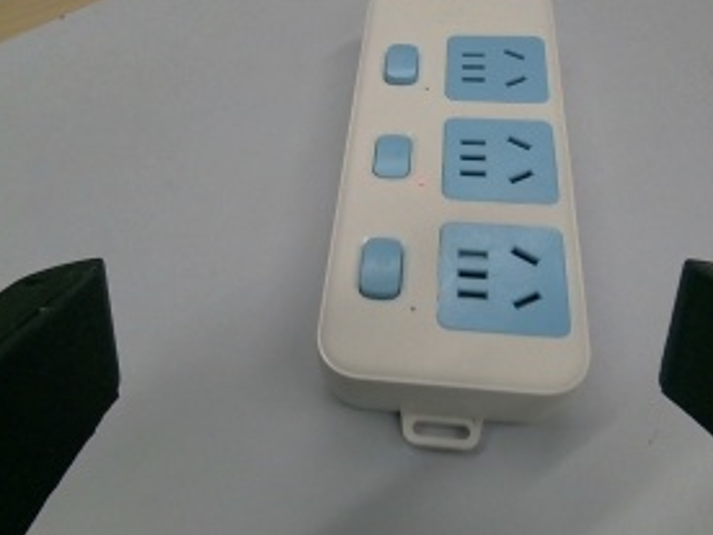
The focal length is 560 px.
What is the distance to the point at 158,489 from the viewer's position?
15.9 cm

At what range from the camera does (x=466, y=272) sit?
0.155 metres

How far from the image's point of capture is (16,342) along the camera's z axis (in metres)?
0.067

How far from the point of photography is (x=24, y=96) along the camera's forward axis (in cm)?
25.2

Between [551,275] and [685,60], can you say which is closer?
[551,275]

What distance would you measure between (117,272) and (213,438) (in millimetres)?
73

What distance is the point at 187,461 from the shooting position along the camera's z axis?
0.163 m

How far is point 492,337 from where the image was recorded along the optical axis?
0.145m

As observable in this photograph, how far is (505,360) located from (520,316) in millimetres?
13

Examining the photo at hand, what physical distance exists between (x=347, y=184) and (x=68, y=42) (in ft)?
0.612

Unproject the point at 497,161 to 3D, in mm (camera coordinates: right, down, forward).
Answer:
(44, -33, 175)

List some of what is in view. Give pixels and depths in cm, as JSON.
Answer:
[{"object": "white power strip", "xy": [455, 205], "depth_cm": 16.7}]

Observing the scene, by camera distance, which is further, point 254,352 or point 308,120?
point 308,120

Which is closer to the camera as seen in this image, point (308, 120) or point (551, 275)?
point (551, 275)

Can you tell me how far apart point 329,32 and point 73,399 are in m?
0.223

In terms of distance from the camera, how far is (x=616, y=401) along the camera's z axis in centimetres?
16.3

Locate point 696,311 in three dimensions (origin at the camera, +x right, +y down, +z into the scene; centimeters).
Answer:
(5.2, 0.7, 8.6)

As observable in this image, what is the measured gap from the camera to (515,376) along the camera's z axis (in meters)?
0.140
